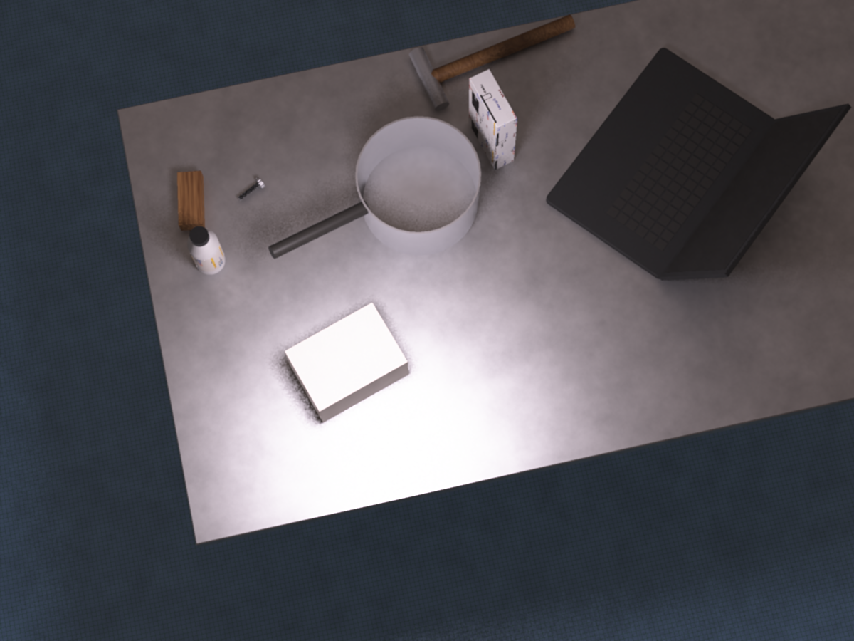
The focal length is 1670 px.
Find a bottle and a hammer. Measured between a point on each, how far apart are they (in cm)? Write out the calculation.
Bottle: pixel (206, 251), depth ≈ 263.5 cm
Hammer: pixel (480, 58), depth ≈ 280.1 cm
Gap across the image ≈ 55.0 cm
Depth gap = 280.1 - 263.5 = 16.6 cm
Straight-line distance = sqrt(gap across the image^2 + depth gap^2) = sqrt(55.0^2 + 16.6^2) = 57.5 cm
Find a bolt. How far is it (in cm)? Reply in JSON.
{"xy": [252, 188], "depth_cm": 275.6}
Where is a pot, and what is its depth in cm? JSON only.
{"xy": [409, 189], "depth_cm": 276.0}
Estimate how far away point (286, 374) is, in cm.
267.9
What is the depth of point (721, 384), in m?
2.66
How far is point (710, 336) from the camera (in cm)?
268.3
